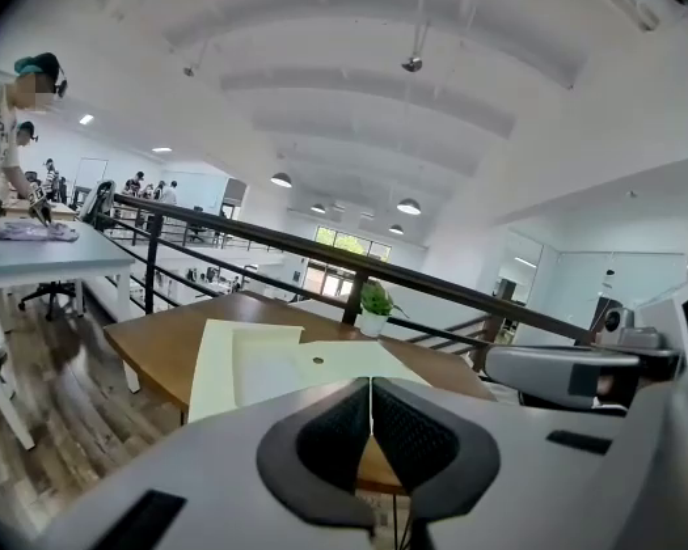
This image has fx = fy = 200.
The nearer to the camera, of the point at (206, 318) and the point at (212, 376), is the point at (212, 376).
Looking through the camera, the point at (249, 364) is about 38.4cm away.
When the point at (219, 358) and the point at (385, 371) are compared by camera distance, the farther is the point at (385, 371).
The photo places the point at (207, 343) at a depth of 32.4cm.
